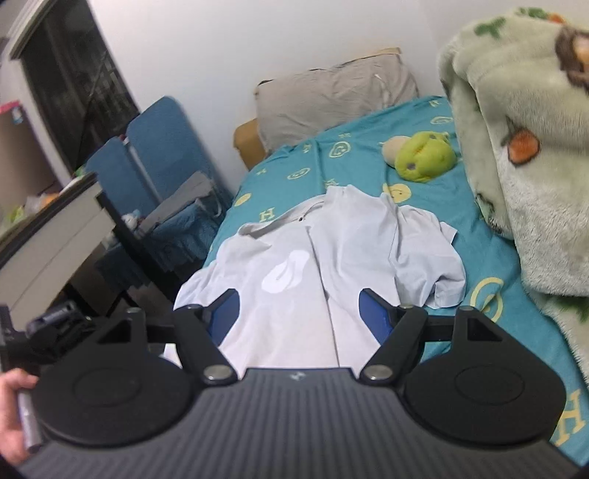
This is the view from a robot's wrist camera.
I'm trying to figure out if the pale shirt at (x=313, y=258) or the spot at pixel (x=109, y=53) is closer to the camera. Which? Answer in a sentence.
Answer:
Depth-wise, of the pale shirt at (x=313, y=258) and the spot at pixel (x=109, y=53), the nearer is the pale shirt at (x=313, y=258).
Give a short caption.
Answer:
Gripper facing a garment on a bed
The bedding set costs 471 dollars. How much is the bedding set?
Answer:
The bedding set costs 471 dollars.
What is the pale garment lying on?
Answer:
The pale garment is lying on a patterned sheet on the bed.
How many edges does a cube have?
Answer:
Twelve edges
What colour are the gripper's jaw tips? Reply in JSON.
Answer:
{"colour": "blue"}
